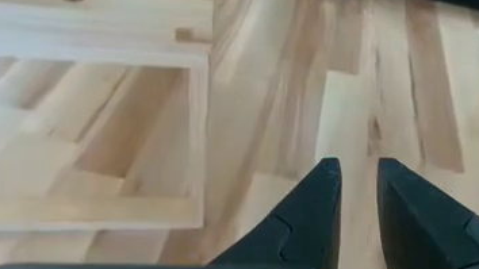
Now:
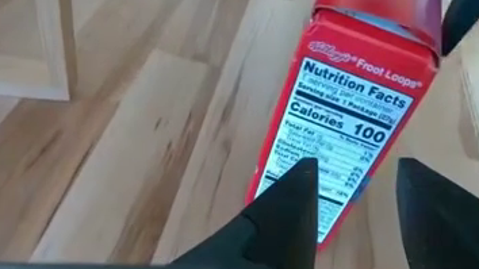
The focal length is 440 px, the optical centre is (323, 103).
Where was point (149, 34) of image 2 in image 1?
[249, 156]
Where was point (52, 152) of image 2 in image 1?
out of view
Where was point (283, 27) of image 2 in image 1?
[352, 131]
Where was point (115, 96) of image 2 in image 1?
[234, 220]
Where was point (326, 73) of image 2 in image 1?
hidden
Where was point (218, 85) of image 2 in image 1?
hidden
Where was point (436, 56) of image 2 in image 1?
moved
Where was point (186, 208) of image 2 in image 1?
out of view
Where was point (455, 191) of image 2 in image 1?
on the gripper
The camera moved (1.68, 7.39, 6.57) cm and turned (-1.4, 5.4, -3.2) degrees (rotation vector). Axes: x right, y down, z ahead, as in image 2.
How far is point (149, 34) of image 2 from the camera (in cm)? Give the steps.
In image 1: (249, 156)
Lens distortion: small
Without the rotation = (249, 156) rotated by (1.4, -5.4, 3.2) degrees = (203, 141)
Disparity in y = 141 - 34 = 107 px
Pixels from centre = 141 - 103 = 38 px
Depth = (focal length × move down - pixels from centre × move ahead) / disparity = (440 × 7.39 - 38 × 6.57) / 107 = (3251.6 - 249.66) / 107 = 3001.94 / 107 = 28.1 cm
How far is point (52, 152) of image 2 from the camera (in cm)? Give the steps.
In image 1: out of view, so can't triangulate
Depth ≈ 20.3 cm
